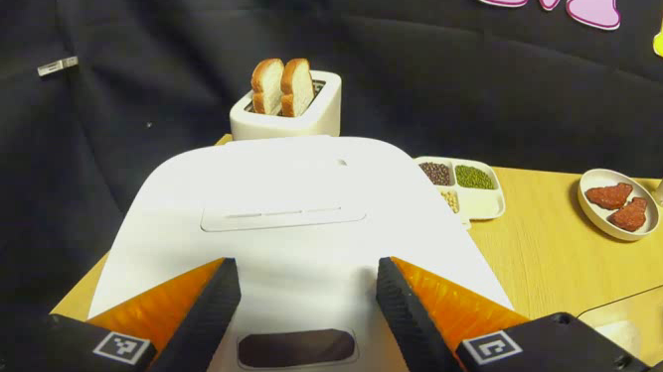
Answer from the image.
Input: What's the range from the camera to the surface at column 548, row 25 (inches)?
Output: About 16.1 inches.
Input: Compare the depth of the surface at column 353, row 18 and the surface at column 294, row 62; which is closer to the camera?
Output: The surface at column 294, row 62.
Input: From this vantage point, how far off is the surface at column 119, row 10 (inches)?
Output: About 18.2 inches.
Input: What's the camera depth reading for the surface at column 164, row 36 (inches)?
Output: About 20.2 inches.
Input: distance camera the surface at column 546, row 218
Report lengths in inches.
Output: About 18.0 inches.
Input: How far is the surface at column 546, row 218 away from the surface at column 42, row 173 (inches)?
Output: About 41.1 inches.
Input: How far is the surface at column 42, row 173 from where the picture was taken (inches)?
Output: About 20.3 inches.
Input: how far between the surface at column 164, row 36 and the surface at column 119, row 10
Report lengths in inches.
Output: About 5.5 inches.
